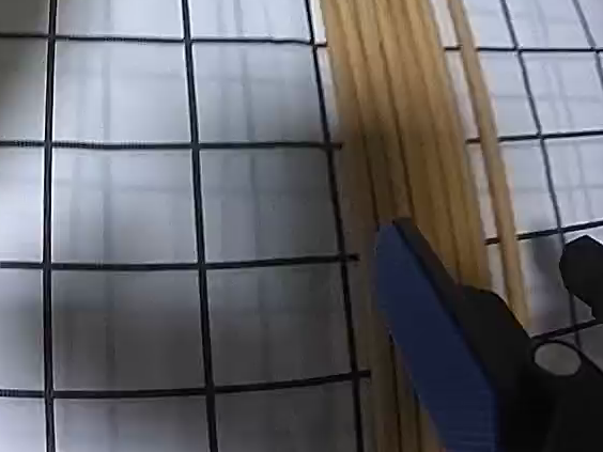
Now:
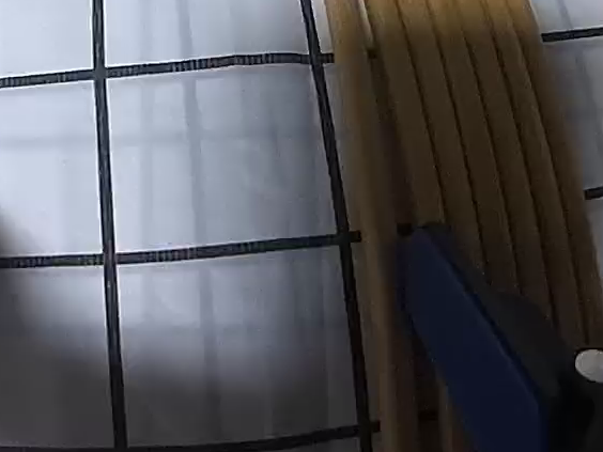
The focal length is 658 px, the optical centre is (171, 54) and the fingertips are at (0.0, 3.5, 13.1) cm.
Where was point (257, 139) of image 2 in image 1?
[293, 196]
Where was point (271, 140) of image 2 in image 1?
[301, 197]
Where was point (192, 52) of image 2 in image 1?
[254, 137]
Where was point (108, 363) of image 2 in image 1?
[200, 333]
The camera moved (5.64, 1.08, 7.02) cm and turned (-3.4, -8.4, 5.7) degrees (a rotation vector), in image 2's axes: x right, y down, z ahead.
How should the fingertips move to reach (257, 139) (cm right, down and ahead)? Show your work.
Same point in image 1: (293, 196)
Lens distortion: small
Corrected for the turn = (293, 196) rotated by (3.4, 8.4, -5.7) degrees = (407, 142)
Disparity in x = 407 - 257 = 150 px
Pixels from centre = 407 - 171 = 236 px
Depth = (focal length * move right - pixels from centre * move ahead) / disparity = (658 * 5.64 - 236 * 7.02) / 150 = (3711.12 - 1656.72) / 150 = 2054.4 / 150 = 13.7 cm
Right of the camera = (x - centre x) * depth / focal length = (257 - 171) * 13.7 / 658 = 1.8 cm
Down from the camera = (y - centre y) * depth / focal length = (139 - 54) * 13.7 / 658 = 1.8 cm
Offset = (right, down, depth) - fingertips = (1.8, 1.8, 13.7) - (0.0, 3.5, 13.1) = (1.8, -1.7, 0.6) cm
Is that point where the fingertips would close? maybe
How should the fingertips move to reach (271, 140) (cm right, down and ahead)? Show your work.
Same point in image 1: (301, 197)
Lens distortion: small
Corrected for the turn = (301, 197) rotated by (3.4, 8.4, -5.7) degrees = (415, 143)
Disparity in x = 415 - 271 = 144 px
Pixels from centre = 415 - 171 = 244 px
Depth = (focal length * move right - pixels from centre * move ahead) / disparity = (658 * 5.64 - 244 * 7.02) / 144 = (3711.12 - 1712.88) / 144 = 1998.24 / 144 = 13.9 cm
Right of the camera = (x - centre x) * depth / focal length = (271 - 171) * 13.9 / 658 = 2.1 cm
Down from the camera = (y - centre y) * depth / focal length = (140 - 54) * 13.9 / 658 = 1.8 cm
Offset = (right, down, depth) - fingertips = (2.1, 1.8, 13.9) - (0.0, 3.5, 13.1) = (2.1, -1.7, 0.8) cm
Is that point where the fingertips would close? maybe
